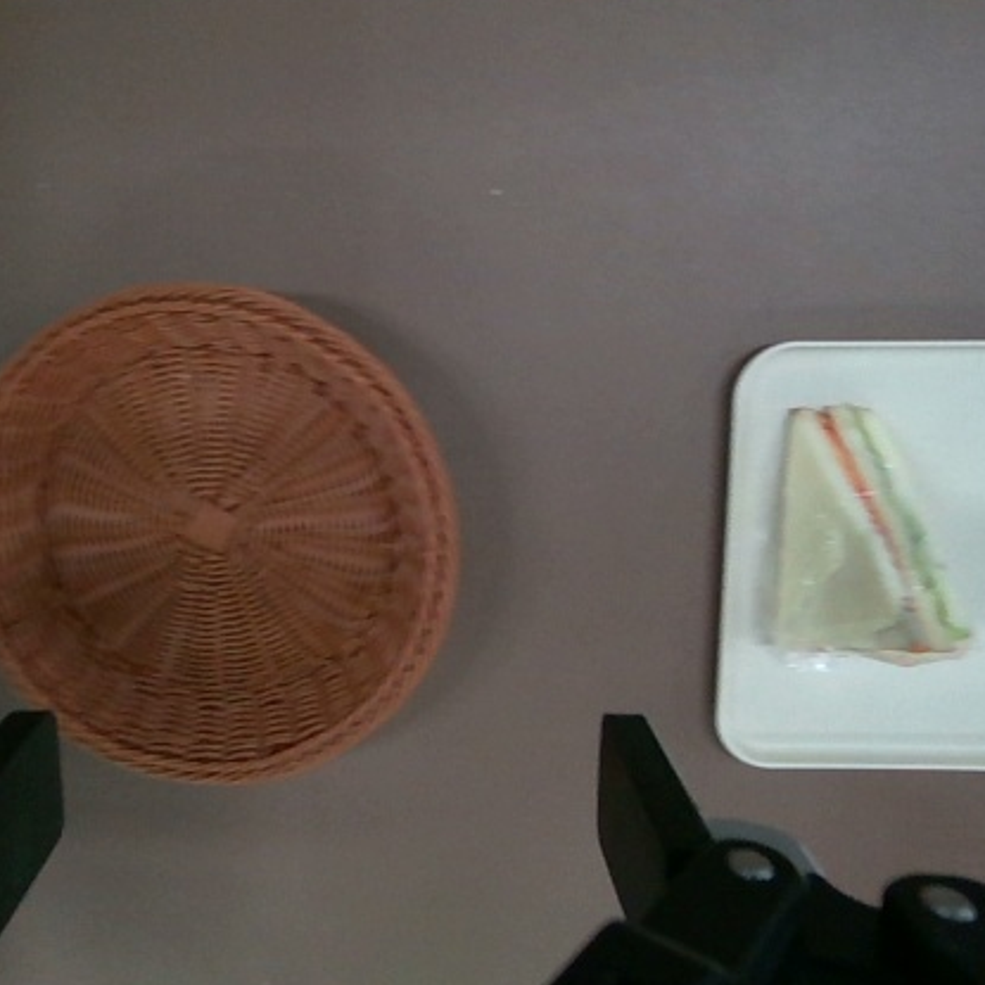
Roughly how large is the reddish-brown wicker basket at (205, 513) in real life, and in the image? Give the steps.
True size ≈ 28.6 cm
Opposite edges: (53, 328), (360, 737)
Size in pixels = √((360 - 53)² + (737 - 328)²) = 511 px
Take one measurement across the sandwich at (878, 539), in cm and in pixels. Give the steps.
True size ≈ 13.6 cm
Opposite edges: (870, 654), (886, 434)
Size in pixels = √((886 - 870)² + (654 - 434)²) = 221 px
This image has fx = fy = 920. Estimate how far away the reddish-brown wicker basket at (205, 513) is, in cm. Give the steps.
Depth = focal length · true size / size in pixels = 920 · 28.6 / 511 = 51.5 cm
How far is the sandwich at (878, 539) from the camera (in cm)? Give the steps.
Depth = focal length · true size / size in pixels = 920 · 13.6 / 221 = 56.6 cm
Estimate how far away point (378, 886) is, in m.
0.611
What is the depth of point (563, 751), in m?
0.586
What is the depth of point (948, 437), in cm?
53.3
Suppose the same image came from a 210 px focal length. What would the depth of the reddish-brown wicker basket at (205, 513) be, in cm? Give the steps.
Depth = focal length · true size / size in pixels = 210 · 28.6 / 511 = 11.8 cm
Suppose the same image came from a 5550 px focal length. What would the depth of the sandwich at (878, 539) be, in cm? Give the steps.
Depth = focal length · true size / size in pixels = 5550 · 13.6 / 221 = 341.5 cm
